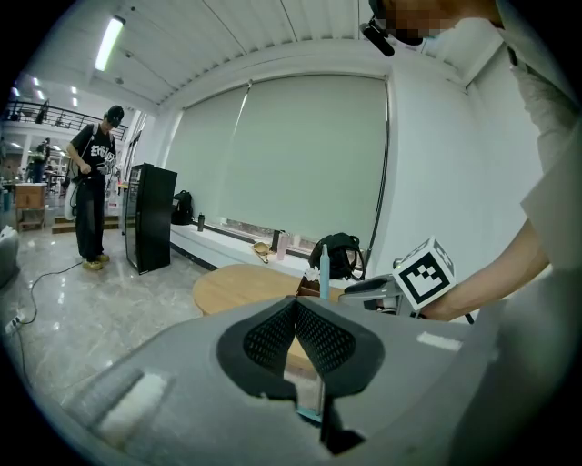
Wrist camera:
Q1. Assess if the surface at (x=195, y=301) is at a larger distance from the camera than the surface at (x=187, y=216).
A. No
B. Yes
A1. A.

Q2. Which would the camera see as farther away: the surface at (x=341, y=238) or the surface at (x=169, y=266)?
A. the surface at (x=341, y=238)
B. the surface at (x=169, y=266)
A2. B.

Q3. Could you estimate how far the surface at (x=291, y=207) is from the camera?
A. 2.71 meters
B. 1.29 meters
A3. B.

